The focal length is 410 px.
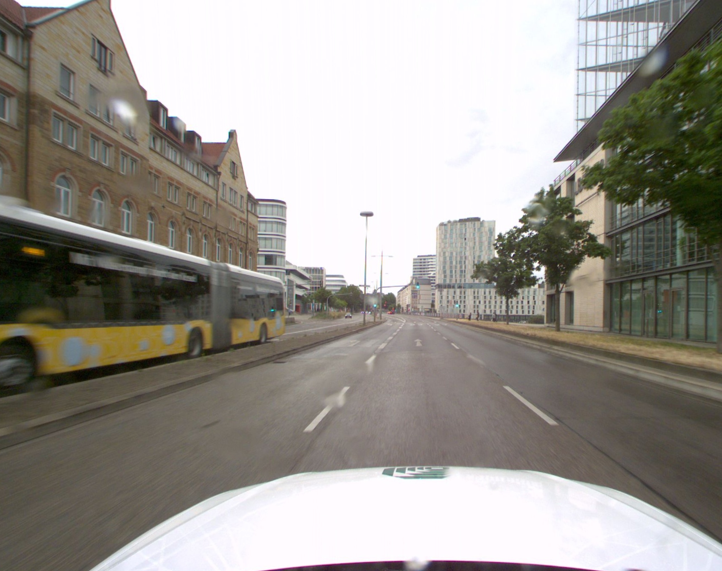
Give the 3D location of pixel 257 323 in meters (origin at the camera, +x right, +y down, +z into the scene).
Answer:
(-4.44, 1.71, 18.68)

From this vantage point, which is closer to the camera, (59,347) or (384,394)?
(384,394)

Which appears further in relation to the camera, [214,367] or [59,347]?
[214,367]

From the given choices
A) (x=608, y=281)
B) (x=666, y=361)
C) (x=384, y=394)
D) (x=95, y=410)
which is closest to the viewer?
(x=95, y=410)

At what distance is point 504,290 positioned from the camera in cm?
4108

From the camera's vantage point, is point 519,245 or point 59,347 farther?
point 519,245

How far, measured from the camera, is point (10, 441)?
5.06 m

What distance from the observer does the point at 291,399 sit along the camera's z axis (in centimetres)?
760

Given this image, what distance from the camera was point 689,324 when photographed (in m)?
20.7

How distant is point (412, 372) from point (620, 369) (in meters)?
5.27

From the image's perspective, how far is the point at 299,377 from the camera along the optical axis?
9958mm

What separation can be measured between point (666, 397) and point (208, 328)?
13028 mm

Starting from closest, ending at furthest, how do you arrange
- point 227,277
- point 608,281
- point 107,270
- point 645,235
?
point 107,270 → point 227,277 → point 645,235 → point 608,281

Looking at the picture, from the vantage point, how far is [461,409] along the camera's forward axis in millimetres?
6339

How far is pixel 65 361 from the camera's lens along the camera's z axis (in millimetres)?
8885

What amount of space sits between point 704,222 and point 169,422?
49.4ft

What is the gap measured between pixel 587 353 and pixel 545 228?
13.2 metres

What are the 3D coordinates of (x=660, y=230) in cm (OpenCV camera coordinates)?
(1878, -342, 2390)

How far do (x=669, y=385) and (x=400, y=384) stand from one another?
18.1 feet

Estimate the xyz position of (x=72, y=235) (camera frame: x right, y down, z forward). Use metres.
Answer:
(-5.79, -0.97, 9.25)

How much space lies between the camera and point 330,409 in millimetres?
6716

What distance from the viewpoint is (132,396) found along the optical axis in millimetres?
7291

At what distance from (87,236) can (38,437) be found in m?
5.32
